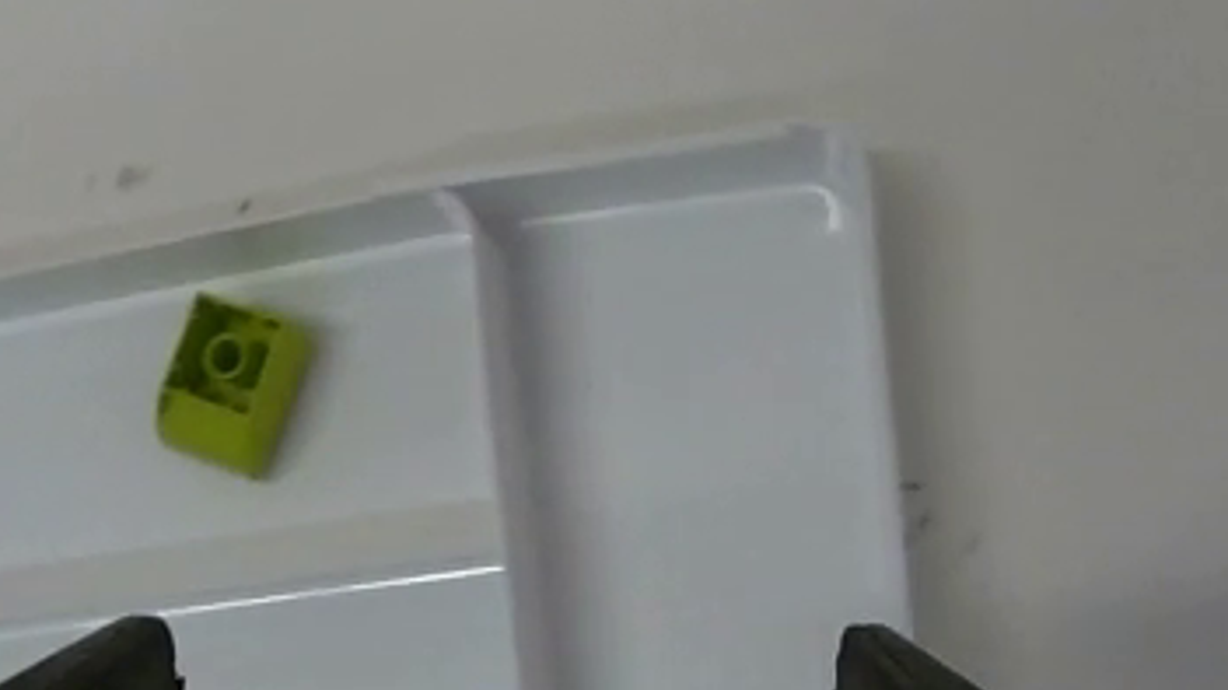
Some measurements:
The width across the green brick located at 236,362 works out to 4 cm.
